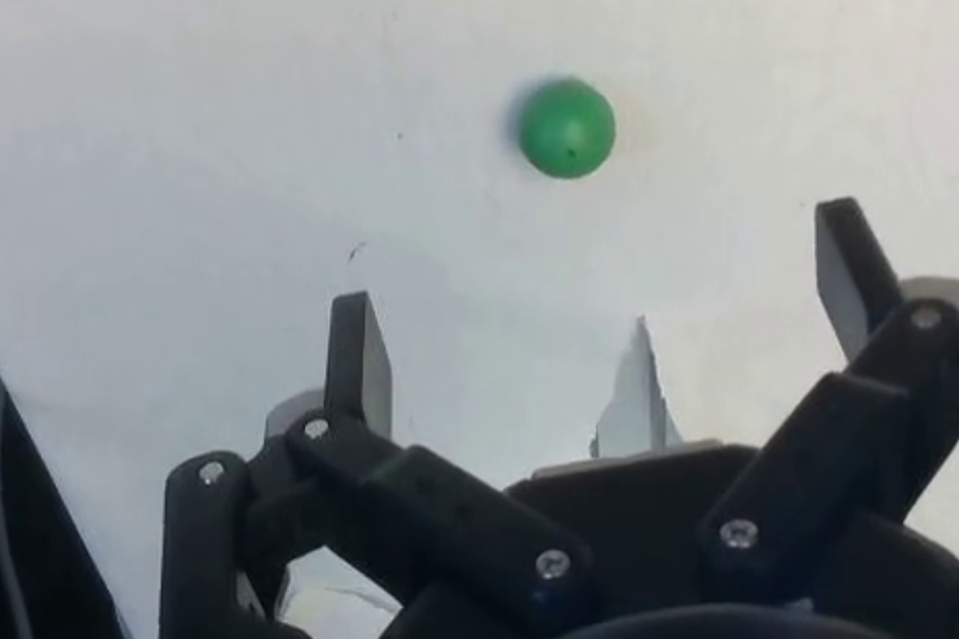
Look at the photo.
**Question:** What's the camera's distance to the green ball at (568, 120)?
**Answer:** 22.0 inches

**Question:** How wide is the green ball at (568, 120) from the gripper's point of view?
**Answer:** 1.6 inches

